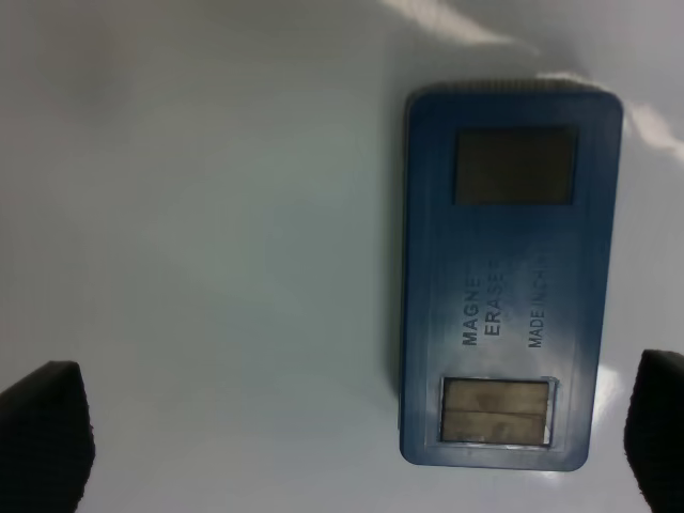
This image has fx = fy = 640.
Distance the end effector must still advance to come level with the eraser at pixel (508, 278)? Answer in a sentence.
In the gripper's forward direction, the gap from the tips to the eraser at pixel (508, 278) measures 6.3 cm.
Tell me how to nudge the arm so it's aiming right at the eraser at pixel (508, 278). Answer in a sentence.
Depth aside, aligning with the eraser at pixel (508, 278) needs a move of 4.2 cm to the right and 0.2 cm up.
